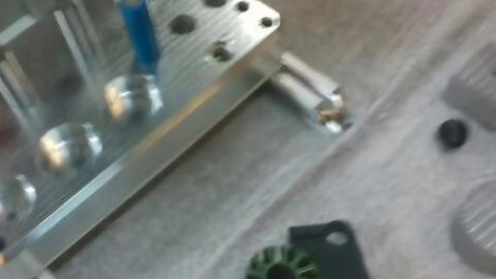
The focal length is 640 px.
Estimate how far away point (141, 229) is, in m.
0.405
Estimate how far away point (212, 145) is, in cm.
42.7
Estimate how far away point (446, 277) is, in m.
0.362
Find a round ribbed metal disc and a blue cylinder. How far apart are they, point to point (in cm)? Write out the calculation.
Round ribbed metal disc: at (479, 223), depth: about 34.9 cm
Blue cylinder: at (134, 8), depth: about 36.8 cm
Gap in the image plane: about 22.5 cm
Depth gap = 36.8 - 34.9 = 1.9 cm
Total distance = sqrt(gap in the image plane^2 + depth gap^2) = sqrt(22.5^2 + 1.9^2) = 22.6 cm
